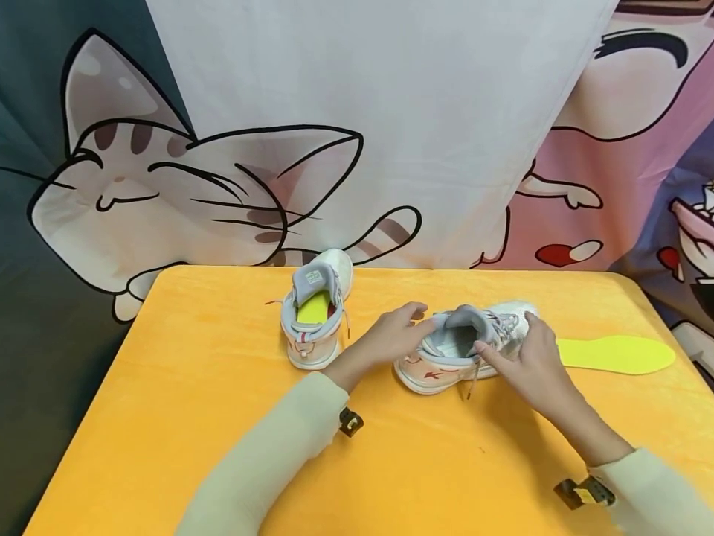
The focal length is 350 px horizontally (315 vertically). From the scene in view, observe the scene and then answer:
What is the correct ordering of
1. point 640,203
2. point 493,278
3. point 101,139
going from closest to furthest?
point 101,139
point 640,203
point 493,278

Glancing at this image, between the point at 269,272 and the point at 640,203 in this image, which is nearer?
the point at 640,203

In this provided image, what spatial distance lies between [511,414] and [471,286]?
0.899 feet

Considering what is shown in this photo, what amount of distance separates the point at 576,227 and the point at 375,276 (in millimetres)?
385

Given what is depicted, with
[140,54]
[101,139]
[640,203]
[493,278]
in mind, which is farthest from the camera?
[493,278]

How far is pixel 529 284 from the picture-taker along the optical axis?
72.9cm

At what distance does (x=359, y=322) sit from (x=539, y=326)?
308 millimetres

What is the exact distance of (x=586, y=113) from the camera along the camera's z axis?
0.487 m

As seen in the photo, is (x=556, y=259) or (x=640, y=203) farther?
(x=556, y=259)

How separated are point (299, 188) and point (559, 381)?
48.1 centimetres

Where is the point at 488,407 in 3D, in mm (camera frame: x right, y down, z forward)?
(201, 238, 553)

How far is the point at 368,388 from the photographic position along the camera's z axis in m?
0.581

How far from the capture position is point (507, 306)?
2.091ft

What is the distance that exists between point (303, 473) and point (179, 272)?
51.0 centimetres

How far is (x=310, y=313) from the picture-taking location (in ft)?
2.057

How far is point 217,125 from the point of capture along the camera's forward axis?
1.587 ft

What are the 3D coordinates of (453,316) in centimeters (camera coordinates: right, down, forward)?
(14.9, 8.3, 55.3)

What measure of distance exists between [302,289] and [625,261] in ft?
2.019

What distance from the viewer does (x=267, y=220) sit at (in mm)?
649

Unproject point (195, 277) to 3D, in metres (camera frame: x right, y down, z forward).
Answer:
(-0.349, 0.022, 0.724)

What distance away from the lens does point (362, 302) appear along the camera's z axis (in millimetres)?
715

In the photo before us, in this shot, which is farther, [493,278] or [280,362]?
[493,278]

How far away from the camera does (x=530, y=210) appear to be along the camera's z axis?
25.18 inches
